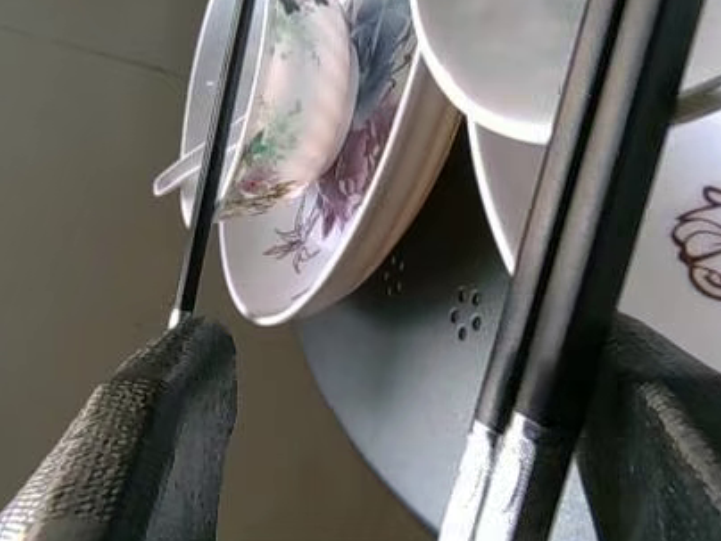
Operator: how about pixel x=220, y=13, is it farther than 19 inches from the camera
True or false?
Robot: False
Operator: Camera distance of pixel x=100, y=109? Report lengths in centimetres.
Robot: 50.4
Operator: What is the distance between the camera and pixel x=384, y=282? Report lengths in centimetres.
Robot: 26.9
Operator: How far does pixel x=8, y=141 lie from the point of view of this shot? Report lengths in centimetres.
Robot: 48.6
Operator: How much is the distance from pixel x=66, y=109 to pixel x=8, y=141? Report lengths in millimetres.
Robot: 45
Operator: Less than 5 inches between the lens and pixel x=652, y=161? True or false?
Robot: True
